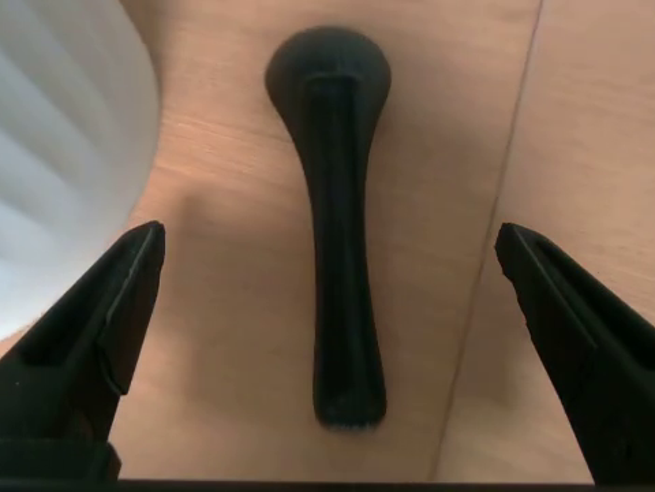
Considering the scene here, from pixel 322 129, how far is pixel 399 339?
0.254 ft

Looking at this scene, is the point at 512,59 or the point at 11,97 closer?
the point at 11,97

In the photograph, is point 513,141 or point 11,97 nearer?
point 11,97

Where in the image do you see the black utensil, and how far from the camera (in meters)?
[330,217], 0.151 meters

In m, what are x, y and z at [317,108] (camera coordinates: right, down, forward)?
(-0.004, -0.049, 0.160)

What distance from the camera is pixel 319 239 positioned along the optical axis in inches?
5.94

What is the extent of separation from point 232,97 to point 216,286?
76mm

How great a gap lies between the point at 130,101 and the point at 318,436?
0.432ft

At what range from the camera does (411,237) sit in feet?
0.529

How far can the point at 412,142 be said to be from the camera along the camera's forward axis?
174 mm

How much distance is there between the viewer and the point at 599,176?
0.166 meters

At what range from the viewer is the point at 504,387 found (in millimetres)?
145

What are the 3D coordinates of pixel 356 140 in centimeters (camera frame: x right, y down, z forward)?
(1.0, -3.8, 16.0)

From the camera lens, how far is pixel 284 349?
0.148 m

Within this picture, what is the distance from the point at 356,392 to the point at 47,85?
12.9 centimetres

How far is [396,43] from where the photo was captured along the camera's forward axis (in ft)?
0.611

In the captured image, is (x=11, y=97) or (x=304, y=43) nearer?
(x=11, y=97)

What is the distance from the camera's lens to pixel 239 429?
0.139 metres
